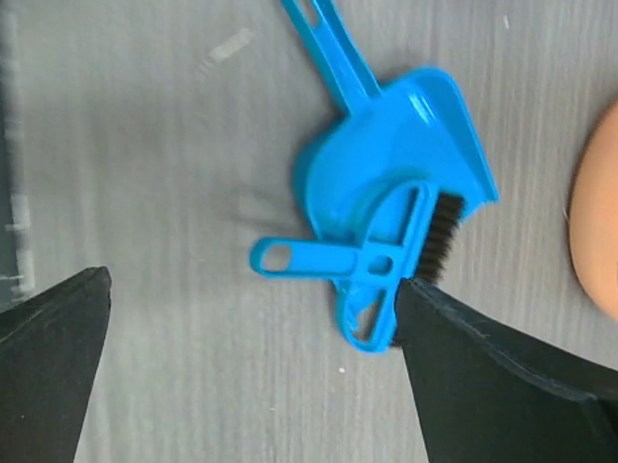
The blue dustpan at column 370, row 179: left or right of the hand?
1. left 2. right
2

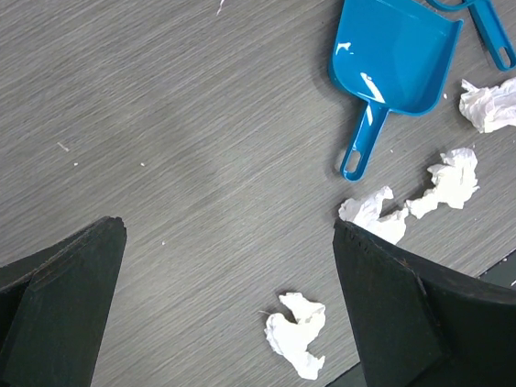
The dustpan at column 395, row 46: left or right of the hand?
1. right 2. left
1

